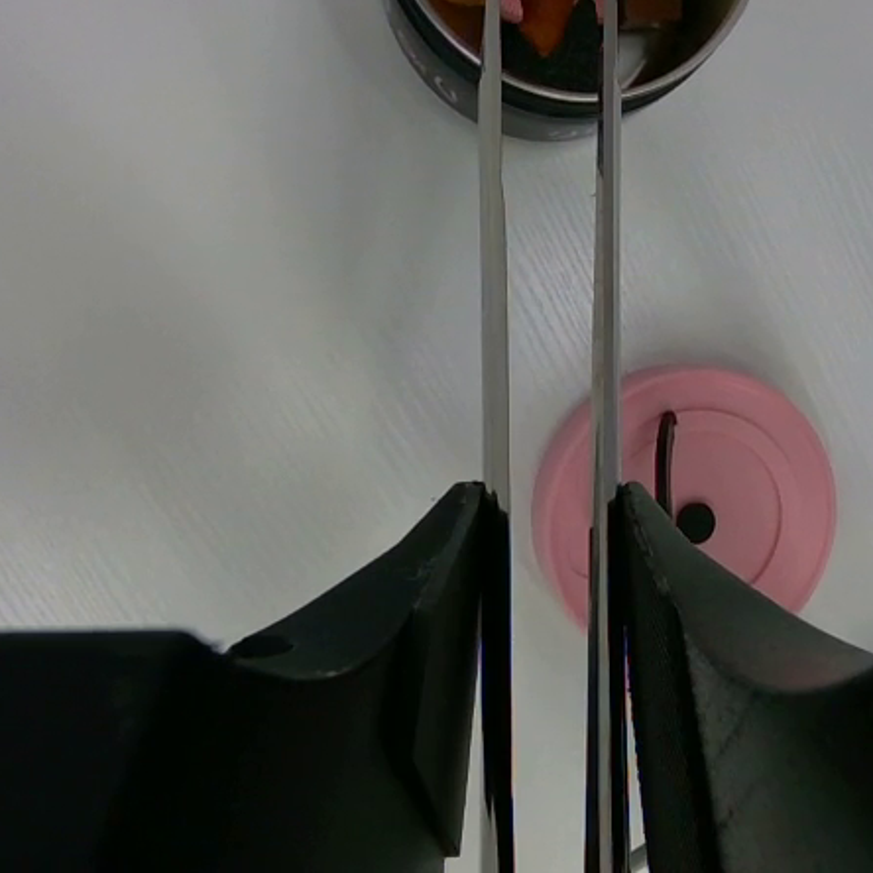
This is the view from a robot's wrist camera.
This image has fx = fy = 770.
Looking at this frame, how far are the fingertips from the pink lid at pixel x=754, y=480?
17.6 cm.

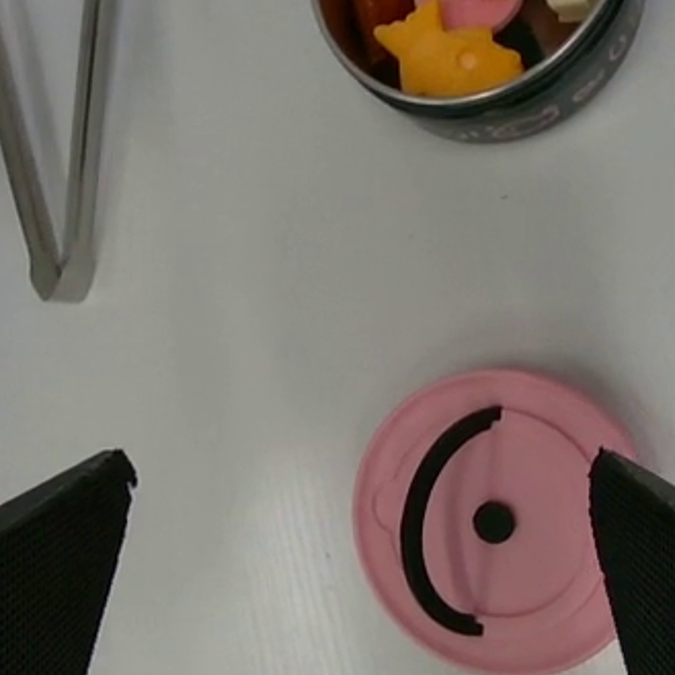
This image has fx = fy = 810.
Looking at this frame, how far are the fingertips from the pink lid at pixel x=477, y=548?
18.9 cm.

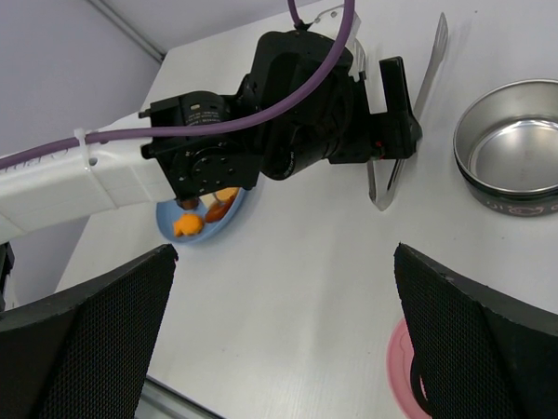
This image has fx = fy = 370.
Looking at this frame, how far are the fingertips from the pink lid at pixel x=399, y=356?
25.7 cm.

